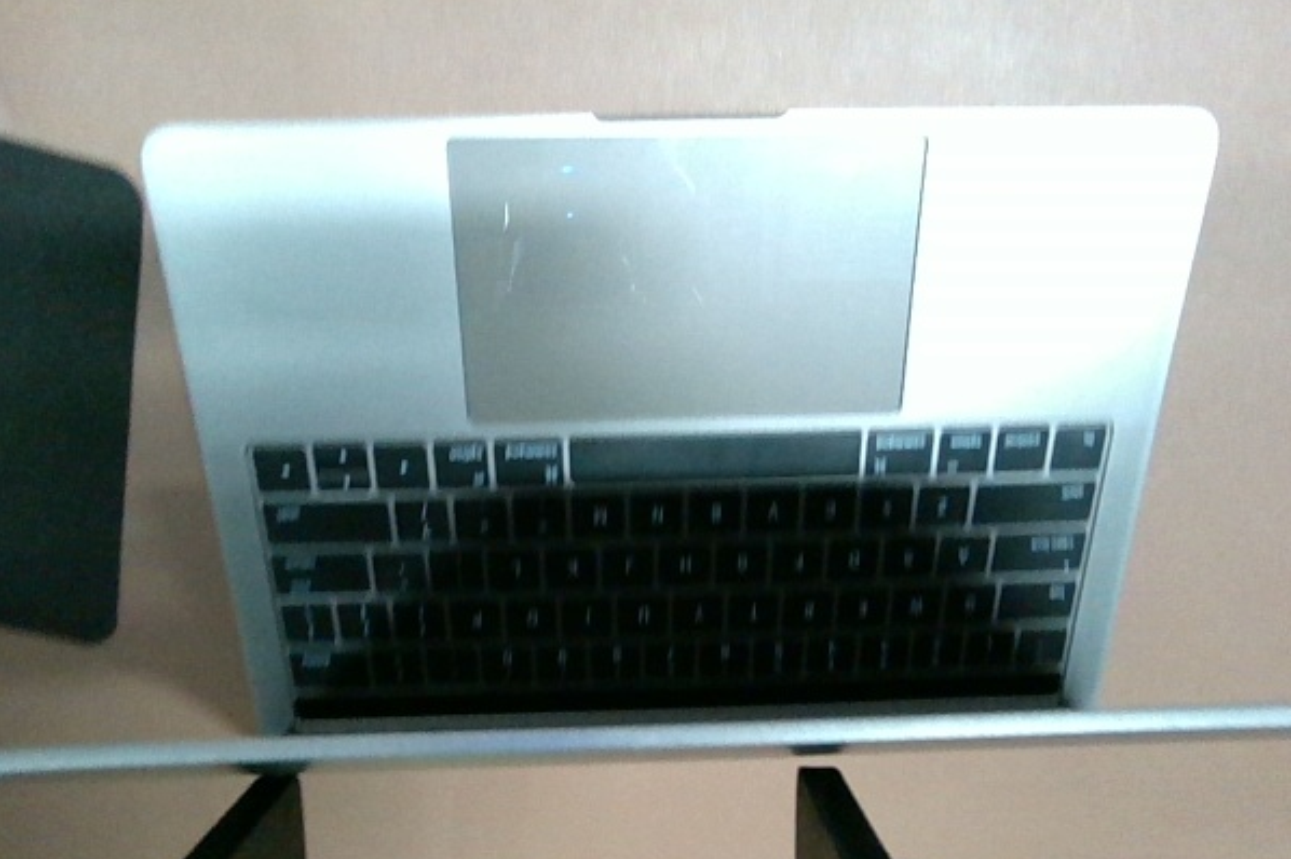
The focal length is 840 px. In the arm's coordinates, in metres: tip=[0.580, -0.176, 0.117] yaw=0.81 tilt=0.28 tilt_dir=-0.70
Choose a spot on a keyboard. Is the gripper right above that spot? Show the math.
Keyboard: at (668, 573)
Going straight down, the gripper lands at: (567, 536)
Error right in the picture ~ 0.033 m
Error up in the picture ~ -0.014 m
Picture right, in the arm's axes = (cos(yaw), sin(yaw)) = (cos(0.81), sin(0.81)) = (0.689, 0.724)
Picture up, in the arm's axes = (-sin(yaw), cos(yaw)) = (-0.724, 0.689)
Move = error right * picture right + error up * picture up = 0.033 * (0.689, 0.724) + (-0.014) * (-0.724, 0.689) = (0.033, 0.014) m
Target = tip + move = (0.580, -0.176) + (0.033, 0.014) = (0.613, -0.162) m
Distance to move = sqrt(0.033**2 + 0.014**2) = 0.036 m
Lined up (within 0.02 m)? 0.036 >= 0.02, so no
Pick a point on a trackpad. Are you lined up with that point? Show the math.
Trackpad: at (687, 273)
Going straight down, the gripper lands at: (567, 536)
Error right in the picture ~ 0.038 m
Error up in the picture ~ 0.083 m
Picture right, in the arm's axes = (cos(yaw), sin(yaw)) = (cos(0.81), sin(0.81)) = (0.689, 0.724)
Picture up, in the arm's axes = (-sin(yaw), cos(yaw)) = (-0.724, 0.689)
Move = error right * picture right + error up * picture up = 0.038 * (0.689, 0.724) + 0.083 * (-0.724, 0.689) = (-0.034, 0.085) m
Target = tip + move = (0.580, -0.176) + (-0.034, 0.085) = (0.546, -0.091) m
Distance to move = sqrt((-0.034)**2 + 0.085**2) = 0.092 m
Lined up (within 0.02 m)? 0.092 >= 0.02, so no
